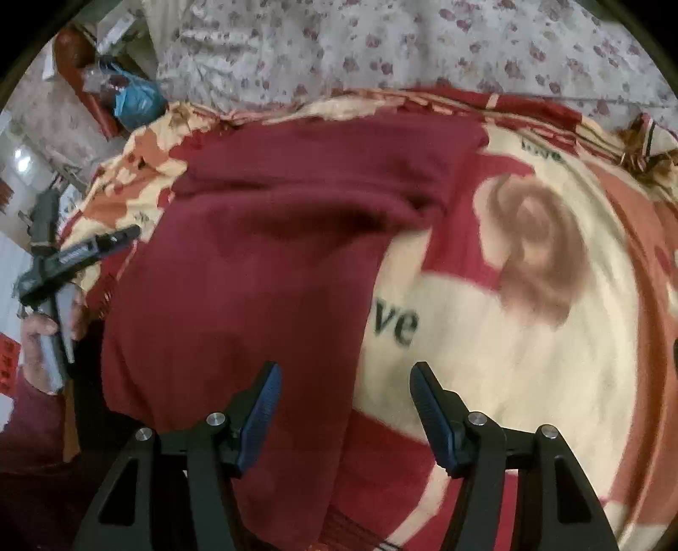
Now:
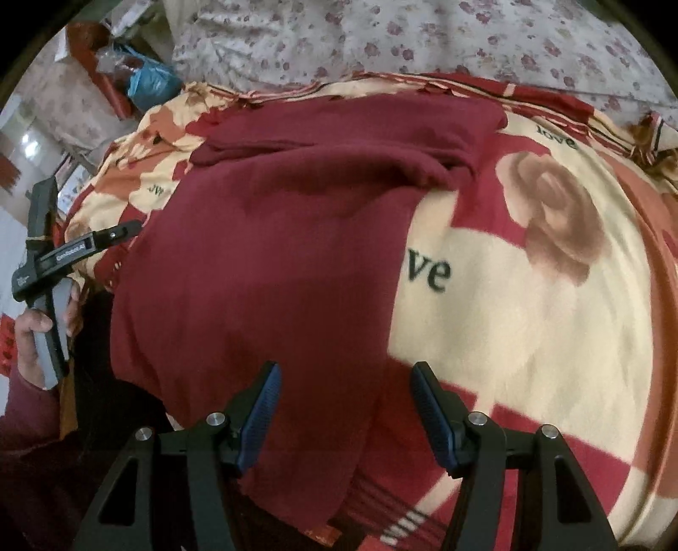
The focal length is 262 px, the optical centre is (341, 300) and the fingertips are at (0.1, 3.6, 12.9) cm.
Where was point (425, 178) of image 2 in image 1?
[394, 222]
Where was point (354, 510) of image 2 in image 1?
[331, 538]
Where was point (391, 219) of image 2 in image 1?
[360, 267]
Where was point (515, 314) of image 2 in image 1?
[483, 364]
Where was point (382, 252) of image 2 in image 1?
[350, 304]
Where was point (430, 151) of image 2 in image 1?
[402, 187]
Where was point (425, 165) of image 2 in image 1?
[395, 207]
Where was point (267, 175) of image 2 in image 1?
[244, 214]
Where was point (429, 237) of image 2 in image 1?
[398, 283]
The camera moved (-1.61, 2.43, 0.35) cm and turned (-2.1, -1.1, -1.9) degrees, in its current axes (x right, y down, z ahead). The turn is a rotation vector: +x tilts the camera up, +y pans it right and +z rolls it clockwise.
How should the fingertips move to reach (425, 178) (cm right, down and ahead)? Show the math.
Same point in image 1: (394, 222)
Lens distortion: too large to triangulate
Estimated depth ~ 14.3 cm
Right of the camera ~ 5.2 cm
Down from the camera ~ -7.5 cm
Offset = (right, down, depth) - fingertips = (5.2, -7.5, 14.3) - (0.1, 3.6, 12.9) = (5.1, -11.1, 1.4) cm
If I closed now, would that point be between the fingertips? no
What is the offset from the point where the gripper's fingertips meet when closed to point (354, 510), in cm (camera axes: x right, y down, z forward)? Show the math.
Same point in image 1: (331, 538)
Lens distortion: too large to triangulate
Estimated depth ~ 12.0 cm
Right of the camera ~ 0.8 cm
Down from the camera ~ 12.6 cm
Offset = (right, down, depth) - fingertips = (0.8, 12.6, 12.0) - (0.1, 3.6, 12.9) = (0.7, 9.0, -0.9) cm
If I closed now, would that point be between the fingertips? no
